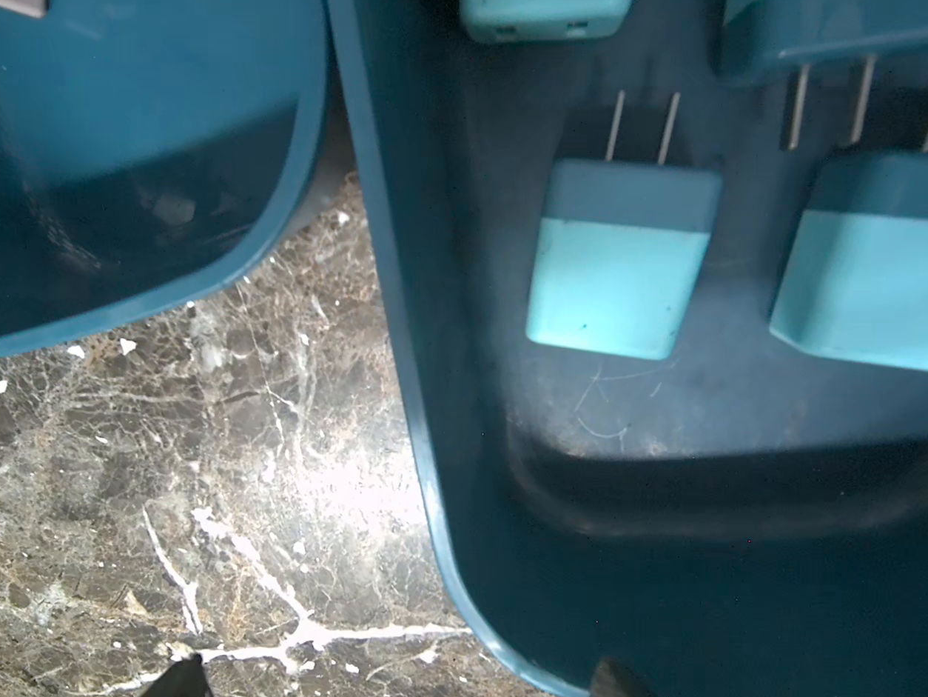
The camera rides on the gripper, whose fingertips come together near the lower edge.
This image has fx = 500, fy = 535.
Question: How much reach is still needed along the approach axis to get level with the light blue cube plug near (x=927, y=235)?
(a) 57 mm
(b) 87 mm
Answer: (a) 57 mm

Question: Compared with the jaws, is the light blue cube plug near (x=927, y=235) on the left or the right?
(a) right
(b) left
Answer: (a) right

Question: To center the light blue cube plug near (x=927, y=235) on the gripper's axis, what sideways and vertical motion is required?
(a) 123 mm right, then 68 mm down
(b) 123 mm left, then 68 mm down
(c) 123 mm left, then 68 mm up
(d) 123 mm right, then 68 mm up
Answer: (d) 123 mm right, then 68 mm up

